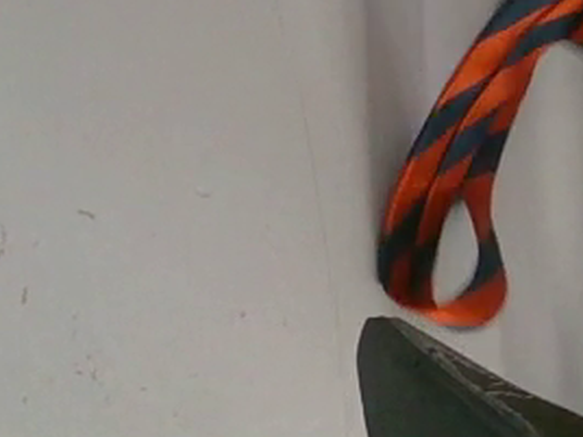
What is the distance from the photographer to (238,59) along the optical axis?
37.7 centimetres

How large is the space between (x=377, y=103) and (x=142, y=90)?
0.137 meters

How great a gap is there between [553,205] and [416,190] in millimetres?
146

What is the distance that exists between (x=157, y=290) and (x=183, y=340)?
0.076ft

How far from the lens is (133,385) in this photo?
1.100ft

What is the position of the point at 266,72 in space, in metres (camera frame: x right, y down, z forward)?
(-0.012, -0.060, 0.389)

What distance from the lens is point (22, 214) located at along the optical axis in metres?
0.302

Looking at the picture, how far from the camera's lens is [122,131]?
0.333m

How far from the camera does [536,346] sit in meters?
0.538

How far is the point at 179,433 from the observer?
35.0 cm

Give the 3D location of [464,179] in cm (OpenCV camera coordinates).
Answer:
(7.8, -1.8, 46.3)

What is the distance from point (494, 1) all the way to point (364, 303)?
187mm

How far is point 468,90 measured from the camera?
412 mm

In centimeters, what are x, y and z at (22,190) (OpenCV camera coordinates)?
(-9.0, -0.9, 30.3)

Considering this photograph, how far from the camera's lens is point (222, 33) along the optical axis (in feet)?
1.217

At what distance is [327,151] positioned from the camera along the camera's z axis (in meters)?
0.416
